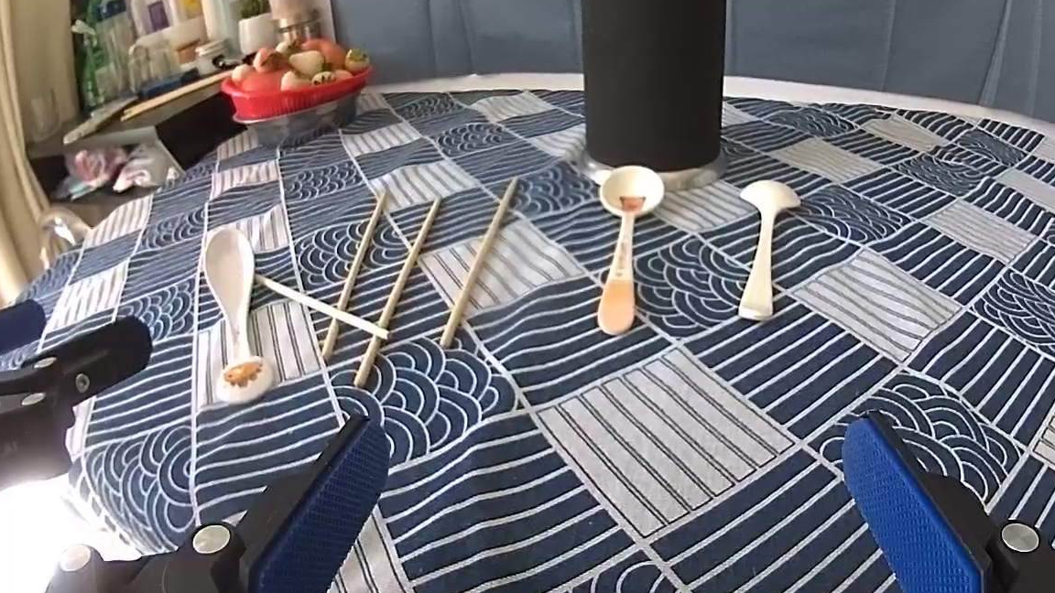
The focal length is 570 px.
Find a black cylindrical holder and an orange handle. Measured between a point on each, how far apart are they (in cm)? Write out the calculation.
Black cylindrical holder: at (652, 66), depth ~ 35.7 cm
Orange handle: at (616, 307), depth ~ 26.5 cm
Difference in the image plane ~ 15.3 cm
Depth difference = 35.7 - 26.5 = 9.2 cm
Straight-line distance = sqrt(difference in the image plane**2 + depth difference**2) = sqrt(15.3**2 + 9.2**2) = 17.9 cm
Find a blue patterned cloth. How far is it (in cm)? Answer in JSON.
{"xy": [977, 386], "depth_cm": 21.4}
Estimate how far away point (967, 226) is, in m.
0.343
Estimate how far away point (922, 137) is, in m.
0.508
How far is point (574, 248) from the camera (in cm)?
32.6
